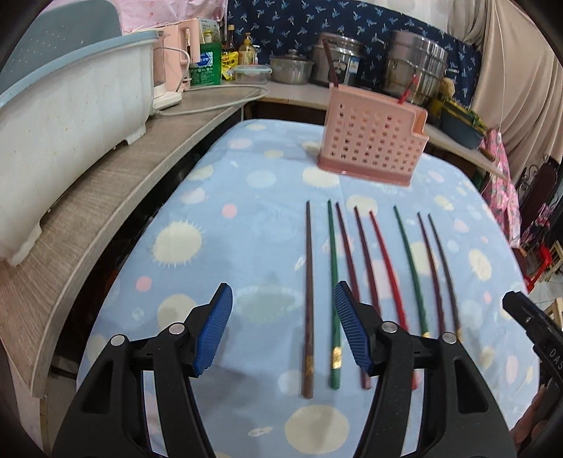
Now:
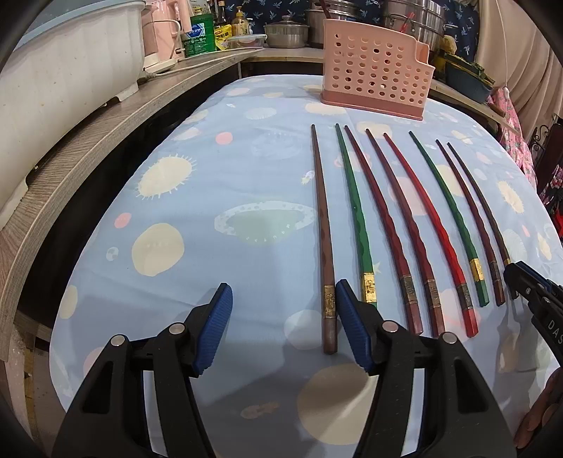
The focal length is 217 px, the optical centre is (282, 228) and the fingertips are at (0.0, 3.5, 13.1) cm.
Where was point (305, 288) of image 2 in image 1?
[292, 357]
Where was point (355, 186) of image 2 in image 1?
[337, 272]
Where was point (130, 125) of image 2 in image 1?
[144, 190]
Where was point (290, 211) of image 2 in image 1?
[284, 295]
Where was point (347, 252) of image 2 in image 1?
[324, 330]
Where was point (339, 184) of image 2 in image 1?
[324, 271]
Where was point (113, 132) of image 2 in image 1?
[129, 199]
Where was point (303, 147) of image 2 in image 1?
[297, 228]
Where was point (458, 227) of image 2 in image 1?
[418, 306]
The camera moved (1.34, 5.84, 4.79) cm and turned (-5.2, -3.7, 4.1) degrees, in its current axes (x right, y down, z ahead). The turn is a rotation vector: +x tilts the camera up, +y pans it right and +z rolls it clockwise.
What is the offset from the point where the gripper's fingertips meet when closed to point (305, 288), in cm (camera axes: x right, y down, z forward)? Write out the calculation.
Match in image 1: (292, 357)
Lens distortion: too large to triangulate
Depth by eye ≈ 12.4 cm
Right of the camera = (x - centre x) · depth / focal length = (305 - 282) · 12.4 / 217 = 1.3 cm
Down from the camera = (y - centre y) · depth / focal length = (288 - 228) · 12.4 / 217 = 3.4 cm
From the fingertips = (right, down, depth) - fingertips = (1.3, 3.4, 12.4) - (0.0, 3.5, 13.1) = (1.3, -0.1, -0.7) cm
Would the fingertips close on that exact spot? yes
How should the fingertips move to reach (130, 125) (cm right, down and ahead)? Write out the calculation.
Match in image 1: (144, 190)
Lens distortion: too large to triangulate
Depth by eye ≈ 17.2 cm
Right of the camera ≈ -16.5 cm
Down from the camera ≈ -11.1 cm
From the fingertips = (right, down, depth) - fingertips = (-16.5, -11.1, 17.2) - (0.0, 3.5, 13.1) = (-16.5, -14.6, 4.1) cm
Would the fingertips close on that exact spot? no
